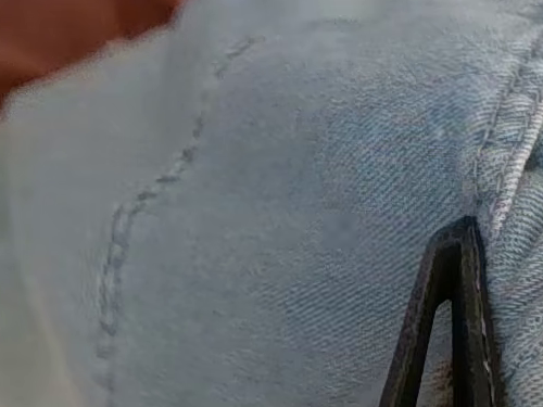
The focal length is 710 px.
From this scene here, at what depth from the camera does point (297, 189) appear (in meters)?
0.170

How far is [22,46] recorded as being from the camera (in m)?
0.457

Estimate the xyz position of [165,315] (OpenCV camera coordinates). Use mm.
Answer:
(-25, 27, 180)

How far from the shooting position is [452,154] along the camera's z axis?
0.444 ft

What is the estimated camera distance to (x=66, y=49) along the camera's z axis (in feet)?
1.548

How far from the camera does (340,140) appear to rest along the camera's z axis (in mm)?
162

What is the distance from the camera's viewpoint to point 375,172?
15.4cm

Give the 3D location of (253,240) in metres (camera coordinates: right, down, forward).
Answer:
(-0.003, 0.009, 0.176)

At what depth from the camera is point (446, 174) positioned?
0.136 m

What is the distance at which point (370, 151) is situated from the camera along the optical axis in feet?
0.508

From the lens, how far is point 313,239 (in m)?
0.166

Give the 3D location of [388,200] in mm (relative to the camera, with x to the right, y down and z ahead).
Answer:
(25, -1, 151)
